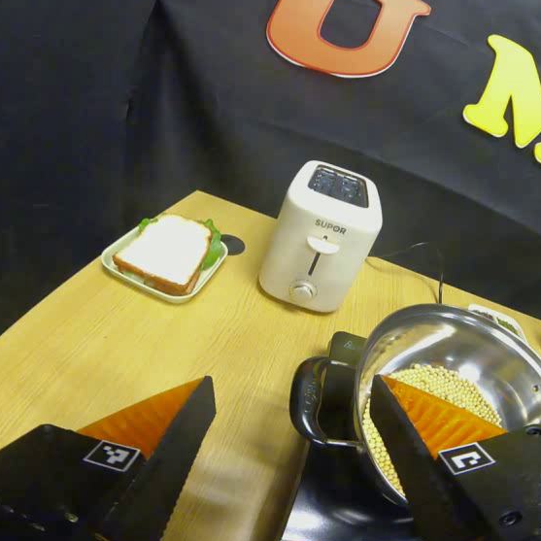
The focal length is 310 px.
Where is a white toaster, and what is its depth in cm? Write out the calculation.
Pixel: (328, 225)
Edges: (277, 221), (368, 254)
Apparent span = sqrt((368 - 277)^2 + (254 - 221)^2) = 97 px
Physical span: about 11.2 cm
Distance = focal length * physical span / apparent span = 310 * 11.2 / 97 = 35.8 cm
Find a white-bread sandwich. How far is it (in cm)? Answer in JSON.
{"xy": [164, 254], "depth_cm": 34.3}
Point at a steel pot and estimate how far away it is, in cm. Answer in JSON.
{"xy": [432, 334], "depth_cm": 28.0}
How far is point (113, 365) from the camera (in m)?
0.23
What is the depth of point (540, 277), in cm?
65.5
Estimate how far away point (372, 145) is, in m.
0.58
